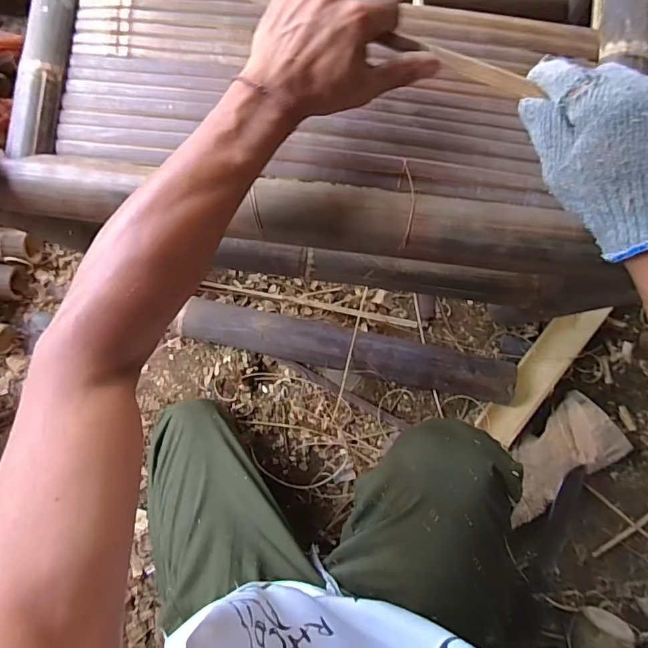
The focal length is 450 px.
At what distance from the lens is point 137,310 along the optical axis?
28.3cm

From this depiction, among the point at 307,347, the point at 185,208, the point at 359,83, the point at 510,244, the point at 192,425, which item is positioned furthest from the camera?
the point at 307,347

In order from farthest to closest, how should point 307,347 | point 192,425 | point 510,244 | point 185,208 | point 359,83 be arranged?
1. point 307,347
2. point 192,425
3. point 510,244
4. point 359,83
5. point 185,208

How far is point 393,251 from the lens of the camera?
40.0 centimetres

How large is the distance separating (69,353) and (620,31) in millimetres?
507

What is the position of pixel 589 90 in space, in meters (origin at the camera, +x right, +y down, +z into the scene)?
(0.173, -0.152, 0.295)

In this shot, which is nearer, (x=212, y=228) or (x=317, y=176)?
(x=212, y=228)

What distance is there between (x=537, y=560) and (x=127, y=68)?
85.4 cm

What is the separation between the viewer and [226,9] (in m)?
0.422

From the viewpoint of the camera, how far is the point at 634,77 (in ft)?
0.960

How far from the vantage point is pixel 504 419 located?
0.715 m

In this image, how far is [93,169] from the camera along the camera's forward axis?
408mm

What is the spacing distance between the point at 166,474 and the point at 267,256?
1.096ft

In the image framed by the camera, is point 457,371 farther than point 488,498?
Yes

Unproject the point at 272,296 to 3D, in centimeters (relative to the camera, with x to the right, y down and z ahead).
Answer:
(-8.9, -4.7, 78.8)

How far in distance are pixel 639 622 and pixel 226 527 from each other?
0.650m

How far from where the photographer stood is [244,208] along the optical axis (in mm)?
392

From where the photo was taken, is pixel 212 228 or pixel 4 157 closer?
pixel 212 228

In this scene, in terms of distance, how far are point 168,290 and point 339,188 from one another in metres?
0.173

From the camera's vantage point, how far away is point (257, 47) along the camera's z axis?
33.2 centimetres

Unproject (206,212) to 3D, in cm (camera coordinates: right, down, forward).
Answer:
(-8.0, -7.6, 30.8)

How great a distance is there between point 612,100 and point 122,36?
0.421 metres

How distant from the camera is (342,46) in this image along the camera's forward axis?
0.313 metres
